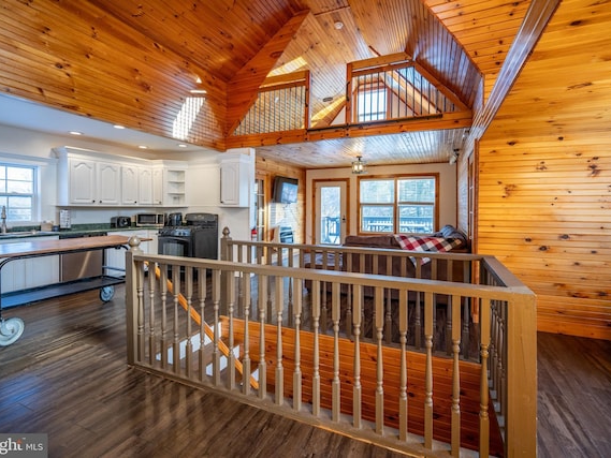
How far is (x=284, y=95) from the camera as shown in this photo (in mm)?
5895

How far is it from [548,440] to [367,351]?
1307mm

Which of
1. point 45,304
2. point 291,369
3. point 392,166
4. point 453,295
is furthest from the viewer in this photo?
point 392,166

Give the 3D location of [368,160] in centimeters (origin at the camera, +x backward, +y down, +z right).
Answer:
(-699, -159, 148)

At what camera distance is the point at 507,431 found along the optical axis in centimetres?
124

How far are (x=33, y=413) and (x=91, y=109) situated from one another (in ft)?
10.3

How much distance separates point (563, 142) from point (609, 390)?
2159 millimetres

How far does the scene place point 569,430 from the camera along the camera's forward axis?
1672 millimetres

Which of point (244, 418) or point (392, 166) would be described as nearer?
point (244, 418)

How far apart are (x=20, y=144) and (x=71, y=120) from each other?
1211 millimetres

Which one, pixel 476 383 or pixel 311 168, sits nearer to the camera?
pixel 476 383

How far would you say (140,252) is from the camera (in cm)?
225

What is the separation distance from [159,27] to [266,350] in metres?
4.17

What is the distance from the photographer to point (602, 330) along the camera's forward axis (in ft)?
9.27

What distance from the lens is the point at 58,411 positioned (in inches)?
71.1

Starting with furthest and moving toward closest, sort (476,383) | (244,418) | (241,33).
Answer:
(241,33)
(476,383)
(244,418)

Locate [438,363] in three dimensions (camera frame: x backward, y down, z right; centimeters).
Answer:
(-242, 108, 108)

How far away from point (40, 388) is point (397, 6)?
200 inches

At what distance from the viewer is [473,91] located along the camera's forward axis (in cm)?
368

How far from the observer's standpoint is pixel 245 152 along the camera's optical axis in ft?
17.7

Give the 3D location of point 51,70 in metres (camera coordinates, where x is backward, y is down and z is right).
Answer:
(-3.19, -1.62, -2.58)

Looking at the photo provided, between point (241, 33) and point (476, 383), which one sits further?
point (241, 33)

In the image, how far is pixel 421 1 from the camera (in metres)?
2.95
